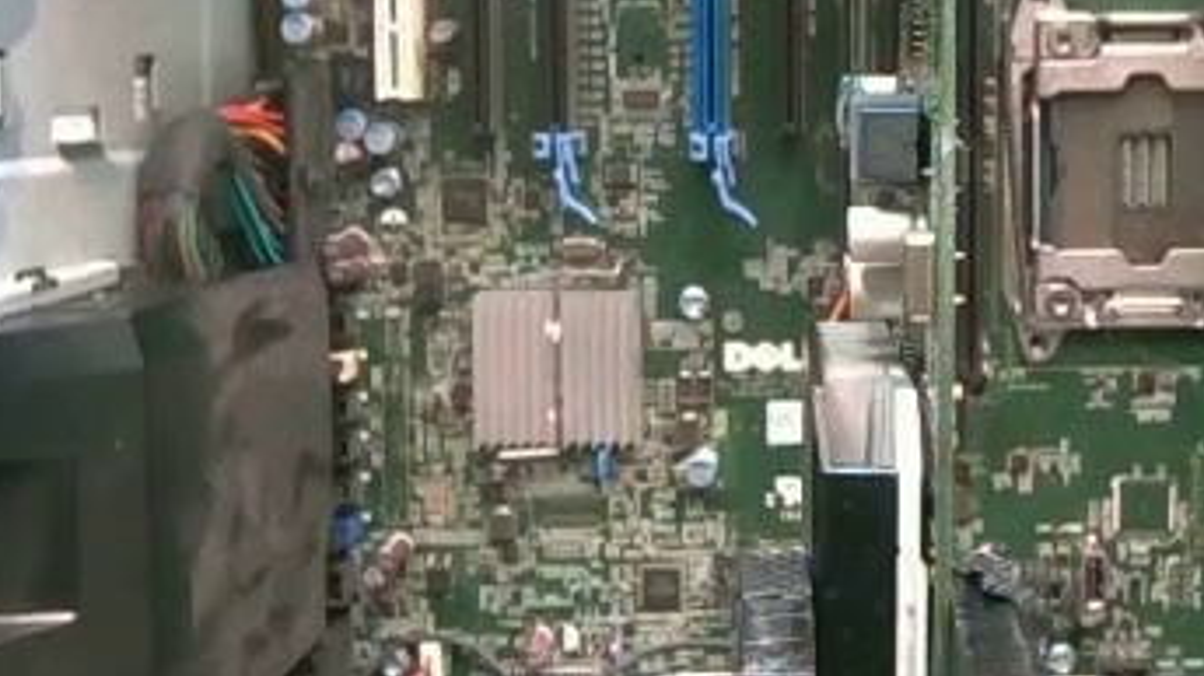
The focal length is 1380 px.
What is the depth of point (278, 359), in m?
0.316
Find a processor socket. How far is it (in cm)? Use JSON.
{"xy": [1146, 222], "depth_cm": 37.0}
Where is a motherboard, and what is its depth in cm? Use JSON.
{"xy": [1132, 78], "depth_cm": 36.8}
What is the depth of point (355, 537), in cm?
37.2
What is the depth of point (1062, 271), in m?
0.369
